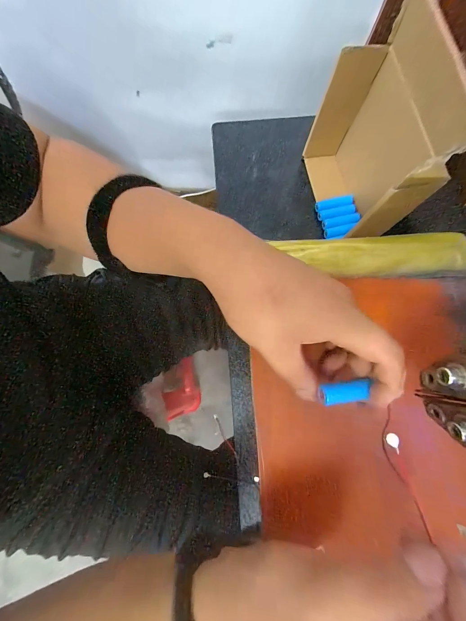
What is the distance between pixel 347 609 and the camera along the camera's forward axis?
0.363ft

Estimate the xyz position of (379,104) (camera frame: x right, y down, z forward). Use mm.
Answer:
(180, -253, 309)

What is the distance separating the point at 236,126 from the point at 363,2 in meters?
0.484

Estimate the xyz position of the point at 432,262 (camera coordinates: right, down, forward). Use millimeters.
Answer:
(178, -43, 224)

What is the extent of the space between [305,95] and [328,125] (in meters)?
0.652

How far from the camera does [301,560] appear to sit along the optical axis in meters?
0.132

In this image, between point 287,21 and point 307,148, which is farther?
point 287,21

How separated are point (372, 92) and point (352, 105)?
0.023m

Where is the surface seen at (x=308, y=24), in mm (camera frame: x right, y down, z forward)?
(165, -625, 550)

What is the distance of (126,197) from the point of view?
8.00 inches

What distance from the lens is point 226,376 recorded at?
1004 millimetres

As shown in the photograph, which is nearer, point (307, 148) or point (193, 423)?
point (307, 148)

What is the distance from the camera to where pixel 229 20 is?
21.01 inches

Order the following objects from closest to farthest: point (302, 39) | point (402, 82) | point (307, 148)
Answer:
point (402, 82)
point (307, 148)
point (302, 39)

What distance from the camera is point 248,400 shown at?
0.316m

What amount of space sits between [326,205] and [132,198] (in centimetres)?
26.7

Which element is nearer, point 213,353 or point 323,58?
point 323,58

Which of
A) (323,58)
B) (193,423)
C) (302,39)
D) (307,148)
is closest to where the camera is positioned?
(307,148)

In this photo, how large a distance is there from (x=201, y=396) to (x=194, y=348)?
1.901 ft

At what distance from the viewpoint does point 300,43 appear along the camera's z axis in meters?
0.605

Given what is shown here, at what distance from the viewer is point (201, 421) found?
0.981 metres

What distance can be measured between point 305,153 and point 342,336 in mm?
341

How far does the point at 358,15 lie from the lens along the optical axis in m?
0.574
